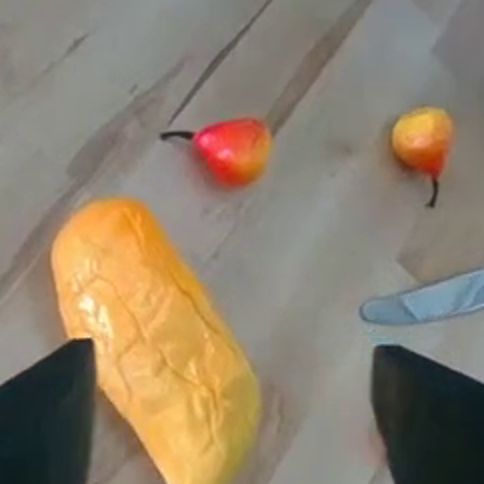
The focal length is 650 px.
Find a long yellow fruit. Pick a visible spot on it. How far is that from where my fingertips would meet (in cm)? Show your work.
Where the fingertips would meet: pixel (237, 369), depth ≈ 11.0 cm
Long yellow fruit: pixel (179, 383), depth ≈ 22.9 cm
Ahead = object depth − fingertip depth = 22.9 − 11.0 = 11.9 cm
Right of the fingertips ≈ -1.0 cm
Down from the fingertips ≈ 2.6 cm
Straight-line distance = √(ahead² + right² + down²) = √(11.9² + (-1.0)² + 2.6²) = 12.2 cm
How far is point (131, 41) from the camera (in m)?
0.303
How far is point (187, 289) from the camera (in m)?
0.234
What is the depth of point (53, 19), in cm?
29.2
